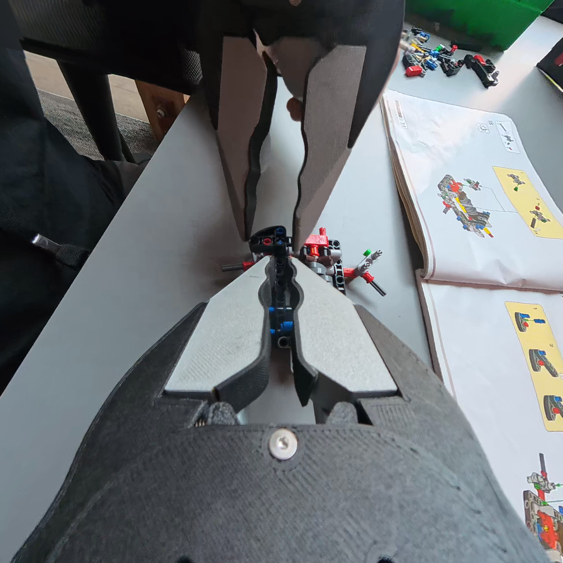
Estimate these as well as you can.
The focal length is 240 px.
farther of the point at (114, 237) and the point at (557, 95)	The point at (557, 95).
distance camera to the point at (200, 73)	25.8 cm.
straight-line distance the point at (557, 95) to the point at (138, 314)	66.7 cm.
